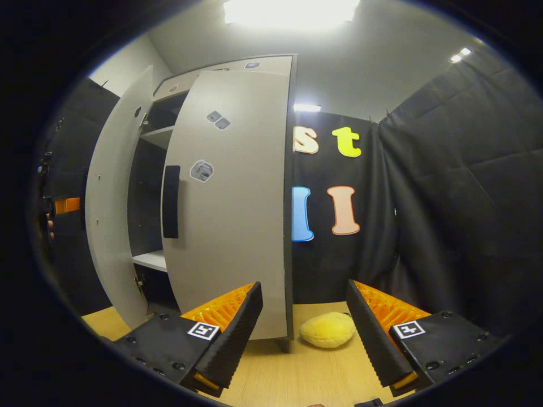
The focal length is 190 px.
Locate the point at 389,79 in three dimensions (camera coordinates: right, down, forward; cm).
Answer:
(107.9, -143.8, 111.5)

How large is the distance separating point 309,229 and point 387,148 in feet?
2.677

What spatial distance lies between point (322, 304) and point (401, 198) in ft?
2.773

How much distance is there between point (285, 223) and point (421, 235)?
80.3 centimetres

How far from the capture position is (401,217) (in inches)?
33.33

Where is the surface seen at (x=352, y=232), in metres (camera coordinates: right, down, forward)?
(0.450, 0.184, 0.939)

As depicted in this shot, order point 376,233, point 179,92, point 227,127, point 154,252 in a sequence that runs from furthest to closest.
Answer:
point 376,233, point 154,252, point 179,92, point 227,127

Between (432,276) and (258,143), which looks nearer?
(258,143)

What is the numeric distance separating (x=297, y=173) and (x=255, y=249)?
28.30 inches

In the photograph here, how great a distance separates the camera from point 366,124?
1131 mm

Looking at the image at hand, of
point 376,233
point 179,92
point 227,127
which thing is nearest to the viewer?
point 227,127

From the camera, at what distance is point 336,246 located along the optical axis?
0.936m

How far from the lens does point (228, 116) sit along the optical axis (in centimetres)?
35.4

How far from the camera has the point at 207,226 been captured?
13.59 inches

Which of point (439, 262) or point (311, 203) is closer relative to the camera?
point (439, 262)

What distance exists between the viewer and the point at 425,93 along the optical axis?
54.2 cm

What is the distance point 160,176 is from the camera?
633 millimetres

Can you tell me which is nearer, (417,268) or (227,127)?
(227,127)

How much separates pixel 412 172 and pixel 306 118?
0.786 m

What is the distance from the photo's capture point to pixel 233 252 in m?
0.350

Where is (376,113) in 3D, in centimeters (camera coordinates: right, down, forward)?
(89.1, -93.9, 124.0)

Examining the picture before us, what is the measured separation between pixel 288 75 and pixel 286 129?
0.215 m

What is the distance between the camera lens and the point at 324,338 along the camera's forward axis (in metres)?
0.409
